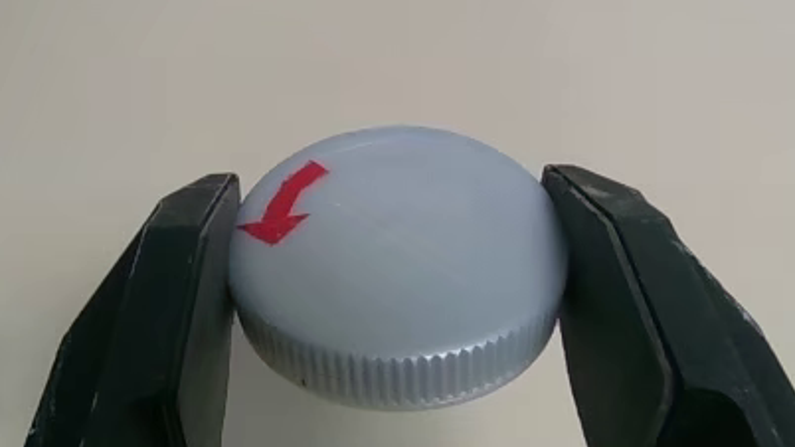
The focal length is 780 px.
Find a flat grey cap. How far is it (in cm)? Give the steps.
Position in the image: (398, 260)
Edge pixels: (230, 268), (566, 268)
Apparent size = 566 − 230 = 336 px
Real size ≈ 4.8 cm
Distance = focal length × real size / apparent size = 780 × 4.8 / 336 = 11.1 cm
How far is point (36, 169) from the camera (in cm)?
28.2
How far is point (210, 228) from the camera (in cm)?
10.4
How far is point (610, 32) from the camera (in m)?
0.284
